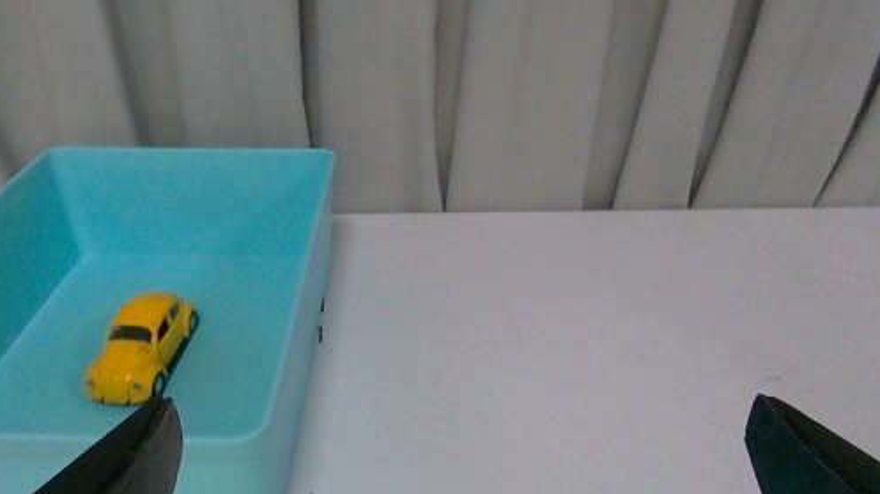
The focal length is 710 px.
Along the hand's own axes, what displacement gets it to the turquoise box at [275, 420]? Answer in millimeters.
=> left by 60 mm, down by 155 mm, forward by 159 mm
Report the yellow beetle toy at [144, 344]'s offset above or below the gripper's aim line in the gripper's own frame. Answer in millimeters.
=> down by 205 mm
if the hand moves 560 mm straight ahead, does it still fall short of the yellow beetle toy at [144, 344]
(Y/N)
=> N
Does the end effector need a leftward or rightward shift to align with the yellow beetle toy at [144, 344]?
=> left
